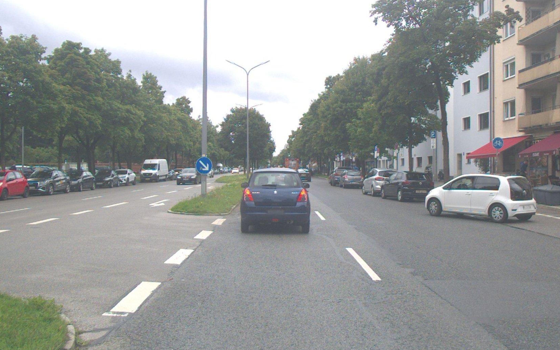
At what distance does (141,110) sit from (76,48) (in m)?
10.3

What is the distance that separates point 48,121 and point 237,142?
3610 cm

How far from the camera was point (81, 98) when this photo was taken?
44.8m

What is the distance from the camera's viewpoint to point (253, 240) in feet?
39.1

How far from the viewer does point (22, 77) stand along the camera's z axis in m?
32.7

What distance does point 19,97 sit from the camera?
107 ft

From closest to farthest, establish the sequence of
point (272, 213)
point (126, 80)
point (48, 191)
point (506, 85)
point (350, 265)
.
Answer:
point (350, 265)
point (272, 213)
point (48, 191)
point (506, 85)
point (126, 80)

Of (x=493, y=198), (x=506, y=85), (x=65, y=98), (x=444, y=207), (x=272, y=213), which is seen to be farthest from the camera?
(x=506, y=85)

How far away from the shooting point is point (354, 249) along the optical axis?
34.3 feet

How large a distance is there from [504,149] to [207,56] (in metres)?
22.8

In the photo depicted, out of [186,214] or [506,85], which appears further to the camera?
[506,85]

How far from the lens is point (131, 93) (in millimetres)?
50882

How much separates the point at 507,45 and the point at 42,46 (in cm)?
3136

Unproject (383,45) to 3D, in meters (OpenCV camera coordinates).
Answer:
(5.87, -6.99, 30.83)

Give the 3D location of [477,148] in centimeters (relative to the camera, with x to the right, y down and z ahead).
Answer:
(1595, -206, 4393)

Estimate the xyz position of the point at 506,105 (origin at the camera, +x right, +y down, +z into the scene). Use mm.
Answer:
(16243, -4753, 38920)

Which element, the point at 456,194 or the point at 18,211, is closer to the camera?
the point at 456,194

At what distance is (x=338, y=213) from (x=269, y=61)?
3233cm

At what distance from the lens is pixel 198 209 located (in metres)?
17.5

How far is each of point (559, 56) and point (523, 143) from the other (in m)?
6.68

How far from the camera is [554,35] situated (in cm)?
3279

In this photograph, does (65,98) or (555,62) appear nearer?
(555,62)

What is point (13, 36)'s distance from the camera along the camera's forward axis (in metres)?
34.2
